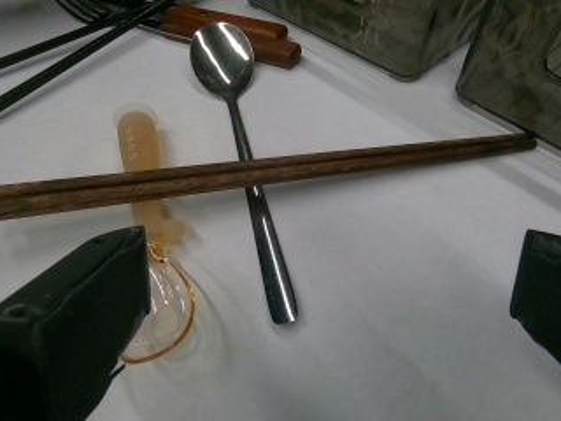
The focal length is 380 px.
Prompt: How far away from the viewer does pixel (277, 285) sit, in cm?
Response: It's about 14.2 centimetres away.

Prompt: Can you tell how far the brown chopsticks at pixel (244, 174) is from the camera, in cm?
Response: 15.7 centimetres or so.

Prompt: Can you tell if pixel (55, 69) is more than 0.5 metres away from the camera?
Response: No

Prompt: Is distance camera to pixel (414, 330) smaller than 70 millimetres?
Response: No

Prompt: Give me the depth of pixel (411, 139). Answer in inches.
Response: I'd estimate 7.3 inches.

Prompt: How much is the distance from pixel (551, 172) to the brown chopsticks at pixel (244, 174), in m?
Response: Straight line: 0.136 metres.

